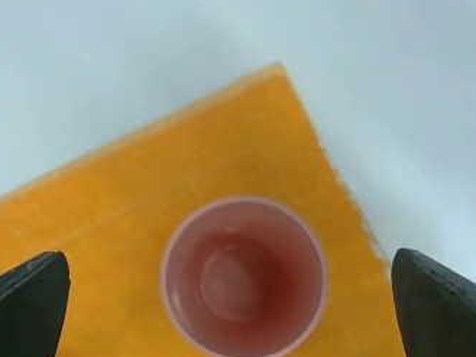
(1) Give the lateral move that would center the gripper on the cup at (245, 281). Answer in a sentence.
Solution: Measured left/right from the fingertips, the cup at (245, 281) sits 0.5 in to the right.
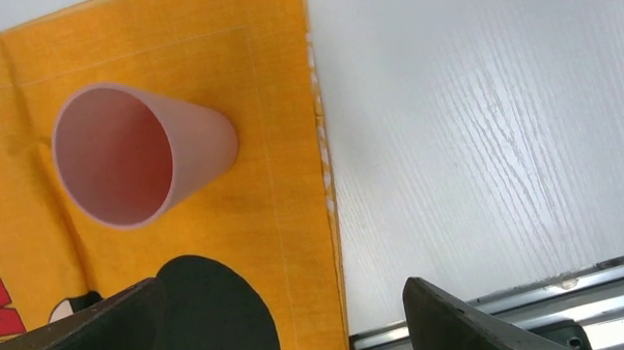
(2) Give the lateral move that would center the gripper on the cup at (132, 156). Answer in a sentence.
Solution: Measured left/right from the fingertips, the cup at (132, 156) sits 4.6 in to the left.
